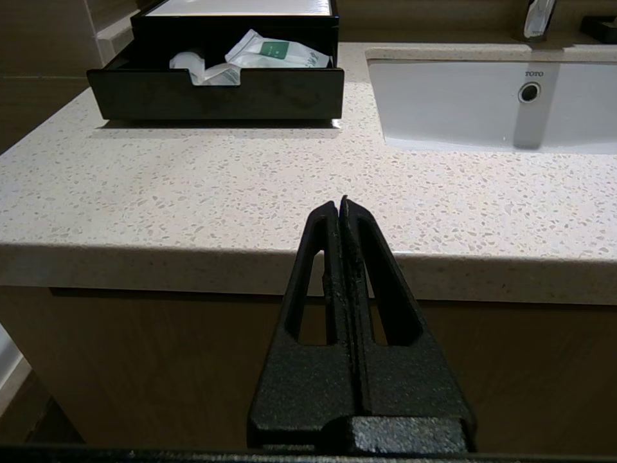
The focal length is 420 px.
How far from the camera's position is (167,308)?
11.54 inches

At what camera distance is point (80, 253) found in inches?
10.10

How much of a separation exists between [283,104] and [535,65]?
0.438 metres

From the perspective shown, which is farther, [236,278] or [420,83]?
[420,83]

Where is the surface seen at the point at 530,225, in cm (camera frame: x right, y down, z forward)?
(14.1, -0.4, 26.5)

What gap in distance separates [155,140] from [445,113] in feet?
1.493

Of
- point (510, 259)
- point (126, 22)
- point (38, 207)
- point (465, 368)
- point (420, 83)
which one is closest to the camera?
point (510, 259)

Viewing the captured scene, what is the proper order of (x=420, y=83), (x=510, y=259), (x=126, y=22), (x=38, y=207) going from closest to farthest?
(x=510, y=259), (x=38, y=207), (x=126, y=22), (x=420, y=83)

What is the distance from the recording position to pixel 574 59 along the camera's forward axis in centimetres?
59.4

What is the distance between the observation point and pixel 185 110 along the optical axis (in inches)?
14.42

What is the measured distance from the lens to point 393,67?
604 mm

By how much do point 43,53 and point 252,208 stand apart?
392 millimetres

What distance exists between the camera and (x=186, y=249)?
25.0cm

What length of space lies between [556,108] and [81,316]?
0.682 metres

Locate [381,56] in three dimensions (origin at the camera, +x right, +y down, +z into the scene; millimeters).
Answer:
(103, -250, 597)

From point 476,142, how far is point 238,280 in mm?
534

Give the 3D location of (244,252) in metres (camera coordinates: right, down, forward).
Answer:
(-0.038, 0.012, 0.248)

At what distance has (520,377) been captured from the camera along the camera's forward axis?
0.328 meters

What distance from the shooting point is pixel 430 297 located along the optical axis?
262 mm

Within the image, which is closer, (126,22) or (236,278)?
(236,278)

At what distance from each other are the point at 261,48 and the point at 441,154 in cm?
20.5

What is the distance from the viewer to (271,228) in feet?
0.858

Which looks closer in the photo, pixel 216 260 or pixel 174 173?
pixel 216 260
